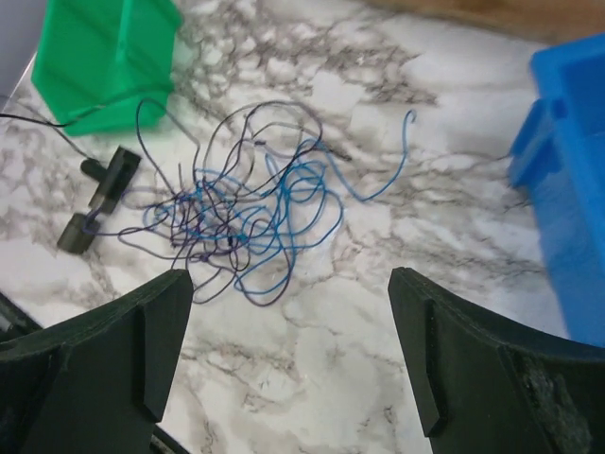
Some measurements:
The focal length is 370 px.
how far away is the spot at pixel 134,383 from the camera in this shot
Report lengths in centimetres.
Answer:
10.0 cm
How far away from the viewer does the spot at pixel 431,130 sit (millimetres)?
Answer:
325 mm
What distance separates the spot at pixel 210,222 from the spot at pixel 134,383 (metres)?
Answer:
0.281 m
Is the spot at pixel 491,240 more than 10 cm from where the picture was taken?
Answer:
yes
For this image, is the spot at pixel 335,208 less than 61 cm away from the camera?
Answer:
yes
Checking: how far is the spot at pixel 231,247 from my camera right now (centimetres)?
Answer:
35.9 cm
